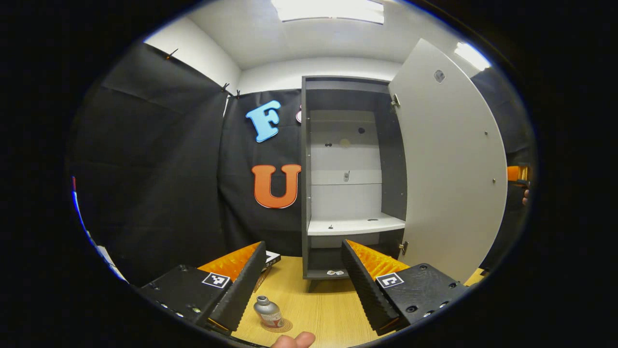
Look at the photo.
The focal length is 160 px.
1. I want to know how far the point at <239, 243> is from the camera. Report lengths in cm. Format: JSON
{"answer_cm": 82.1}
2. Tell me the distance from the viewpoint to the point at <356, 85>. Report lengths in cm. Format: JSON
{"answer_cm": 47.4}
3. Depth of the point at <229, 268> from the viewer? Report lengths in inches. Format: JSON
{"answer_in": 3.3}
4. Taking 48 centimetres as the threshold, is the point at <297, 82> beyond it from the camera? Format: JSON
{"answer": true}
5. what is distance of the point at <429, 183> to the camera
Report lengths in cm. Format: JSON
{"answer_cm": 31.7}
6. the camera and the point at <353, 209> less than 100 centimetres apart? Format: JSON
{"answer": true}
